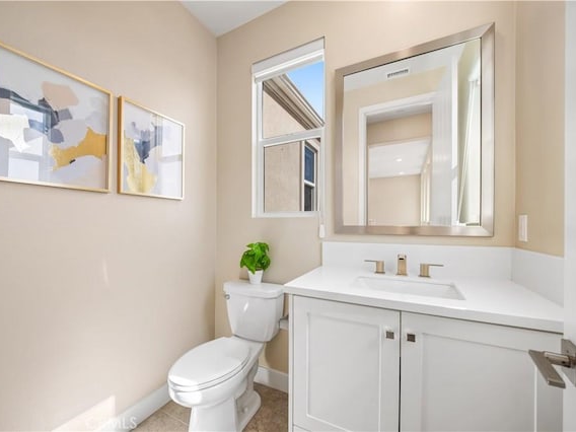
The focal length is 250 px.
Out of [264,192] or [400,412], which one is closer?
[400,412]

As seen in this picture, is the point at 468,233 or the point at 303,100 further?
the point at 303,100

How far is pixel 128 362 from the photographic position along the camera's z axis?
1.40 meters

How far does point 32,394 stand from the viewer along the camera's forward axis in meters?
1.03

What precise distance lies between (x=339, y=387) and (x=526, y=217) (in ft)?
3.53

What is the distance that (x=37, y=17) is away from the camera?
1.04 metres

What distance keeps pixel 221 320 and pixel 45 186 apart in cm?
147

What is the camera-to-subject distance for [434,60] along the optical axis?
1.38 m

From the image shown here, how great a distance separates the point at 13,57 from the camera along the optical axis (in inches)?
38.1

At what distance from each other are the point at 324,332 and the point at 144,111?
1.58 meters

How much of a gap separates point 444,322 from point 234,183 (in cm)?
160

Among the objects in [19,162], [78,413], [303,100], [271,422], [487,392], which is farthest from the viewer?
[303,100]

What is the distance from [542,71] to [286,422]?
6.89 feet

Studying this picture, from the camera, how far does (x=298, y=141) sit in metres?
1.81

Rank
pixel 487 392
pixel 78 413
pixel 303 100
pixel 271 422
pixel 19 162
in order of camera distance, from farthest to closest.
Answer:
pixel 303 100 > pixel 271 422 > pixel 78 413 > pixel 19 162 > pixel 487 392

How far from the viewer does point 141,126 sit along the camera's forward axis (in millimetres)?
1471

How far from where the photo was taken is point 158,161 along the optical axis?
1.57 metres

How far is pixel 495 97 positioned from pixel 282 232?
1.37 m

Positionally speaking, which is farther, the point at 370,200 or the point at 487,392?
the point at 370,200

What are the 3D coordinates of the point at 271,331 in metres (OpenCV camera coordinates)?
(-0.11, 0.73, 1.58)

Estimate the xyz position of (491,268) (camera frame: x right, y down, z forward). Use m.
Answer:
(0.98, 0.25, 1.24)

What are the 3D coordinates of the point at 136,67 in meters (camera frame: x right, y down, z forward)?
(-0.91, -0.89, 1.45)

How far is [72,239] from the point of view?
1157 millimetres
